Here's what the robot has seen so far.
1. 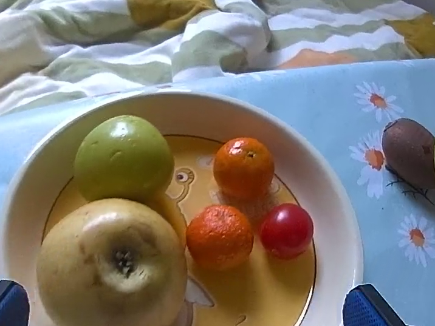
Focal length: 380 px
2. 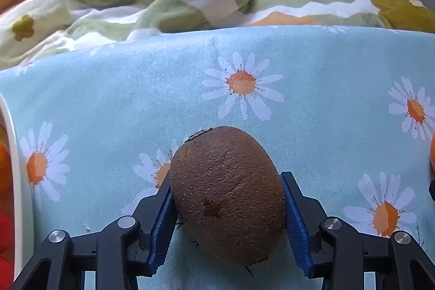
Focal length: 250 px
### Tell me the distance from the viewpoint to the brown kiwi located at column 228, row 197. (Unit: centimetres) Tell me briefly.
Roughly 9.0 centimetres.

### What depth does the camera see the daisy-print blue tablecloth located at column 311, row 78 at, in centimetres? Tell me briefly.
16.7 centimetres, roughly.

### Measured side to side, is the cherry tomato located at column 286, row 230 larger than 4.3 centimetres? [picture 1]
No.

